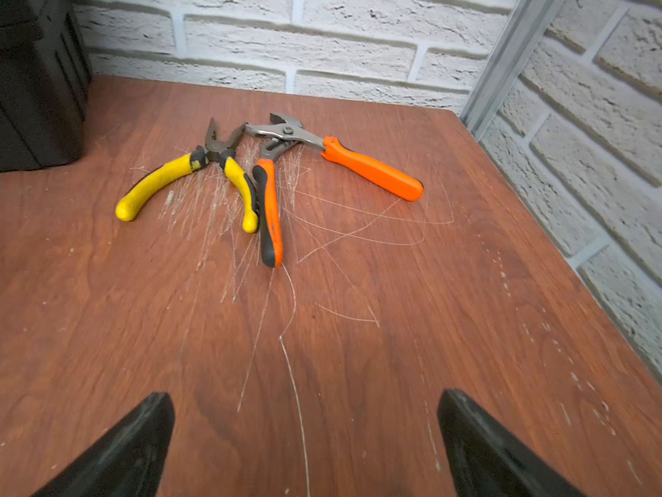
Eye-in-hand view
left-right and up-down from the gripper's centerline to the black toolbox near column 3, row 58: 8 inches to the left / 4 inches up.
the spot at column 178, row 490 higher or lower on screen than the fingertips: Lower.
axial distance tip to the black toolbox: 6 inches.
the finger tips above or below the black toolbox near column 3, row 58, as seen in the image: Below.
